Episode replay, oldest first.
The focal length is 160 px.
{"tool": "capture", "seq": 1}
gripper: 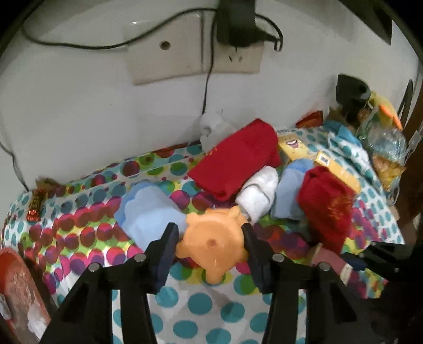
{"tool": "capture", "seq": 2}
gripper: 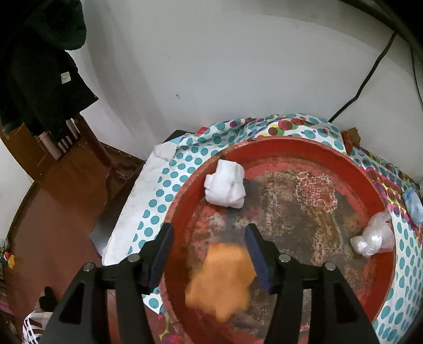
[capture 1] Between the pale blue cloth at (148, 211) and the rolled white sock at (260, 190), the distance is 11.8 cm.
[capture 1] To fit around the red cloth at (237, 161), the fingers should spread 5.0 cm.
